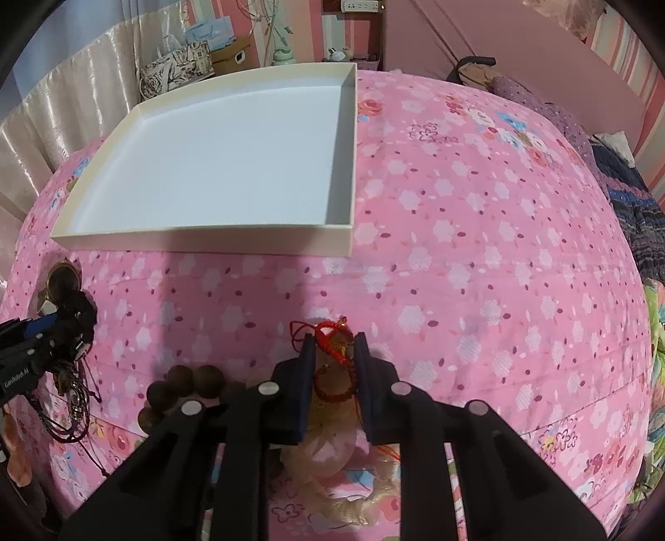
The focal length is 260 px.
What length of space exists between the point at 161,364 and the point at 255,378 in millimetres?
69

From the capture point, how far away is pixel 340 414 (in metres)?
0.096

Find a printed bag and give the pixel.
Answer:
(175, 71)

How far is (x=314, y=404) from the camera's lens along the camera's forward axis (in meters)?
0.098

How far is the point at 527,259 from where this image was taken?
0.478 ft

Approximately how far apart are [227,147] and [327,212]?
131mm

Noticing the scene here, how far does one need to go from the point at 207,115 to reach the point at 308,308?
0.274 meters

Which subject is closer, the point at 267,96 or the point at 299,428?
the point at 299,428

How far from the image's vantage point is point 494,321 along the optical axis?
132 mm

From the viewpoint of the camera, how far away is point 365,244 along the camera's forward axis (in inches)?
6.30

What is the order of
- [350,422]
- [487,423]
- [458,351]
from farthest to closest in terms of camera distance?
1. [458,351]
2. [350,422]
3. [487,423]

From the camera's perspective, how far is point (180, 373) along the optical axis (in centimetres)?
11.8

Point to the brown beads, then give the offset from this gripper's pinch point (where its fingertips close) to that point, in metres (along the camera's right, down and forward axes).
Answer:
(179,383), offset (-0.088, 0.025, -0.013)

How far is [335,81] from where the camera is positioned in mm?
245

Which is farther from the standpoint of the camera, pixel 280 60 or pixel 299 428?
pixel 280 60

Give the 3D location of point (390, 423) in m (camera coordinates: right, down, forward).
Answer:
(0.017, 0.043, 0.063)

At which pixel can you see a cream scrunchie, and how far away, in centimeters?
[324,450], 8.7 centimeters

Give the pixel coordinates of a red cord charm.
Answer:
(333, 337)

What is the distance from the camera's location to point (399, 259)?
0.504 ft

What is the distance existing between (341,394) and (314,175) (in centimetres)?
15.5

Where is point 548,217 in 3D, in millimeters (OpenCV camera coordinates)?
(187, -49, 159)
